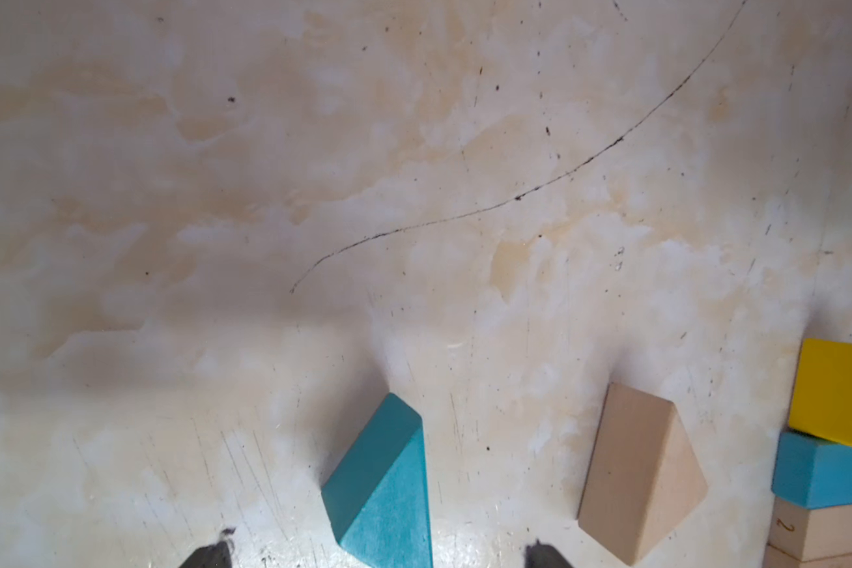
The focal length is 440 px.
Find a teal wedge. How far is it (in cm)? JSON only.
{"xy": [380, 499], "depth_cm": 12.3}
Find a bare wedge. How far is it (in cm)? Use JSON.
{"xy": [639, 472], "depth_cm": 15.9}
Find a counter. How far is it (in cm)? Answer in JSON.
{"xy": [8, 154], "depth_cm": 11.2}
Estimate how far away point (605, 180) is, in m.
0.17
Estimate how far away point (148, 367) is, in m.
0.13
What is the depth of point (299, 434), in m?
0.14
